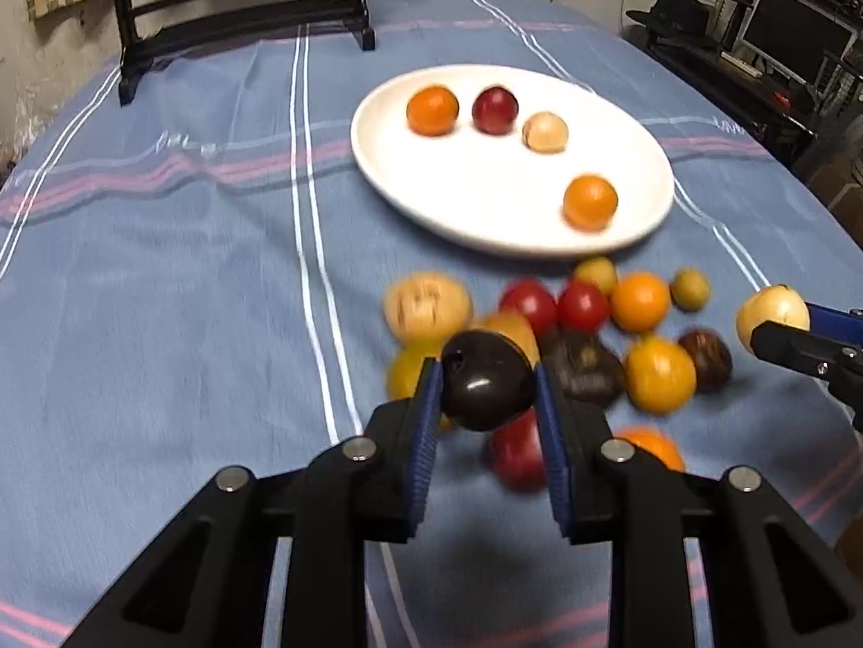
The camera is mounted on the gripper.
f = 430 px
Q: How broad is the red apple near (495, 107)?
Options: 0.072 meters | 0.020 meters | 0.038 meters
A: 0.038 meters
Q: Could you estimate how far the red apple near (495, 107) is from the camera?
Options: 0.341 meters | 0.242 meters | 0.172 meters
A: 0.341 meters
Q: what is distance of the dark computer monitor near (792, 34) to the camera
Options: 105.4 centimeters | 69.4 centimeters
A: 105.4 centimeters
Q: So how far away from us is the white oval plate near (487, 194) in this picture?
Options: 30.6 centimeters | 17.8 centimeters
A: 30.6 centimeters
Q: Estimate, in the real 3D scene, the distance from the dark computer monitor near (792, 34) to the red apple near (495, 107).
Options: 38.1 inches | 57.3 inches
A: 57.3 inches
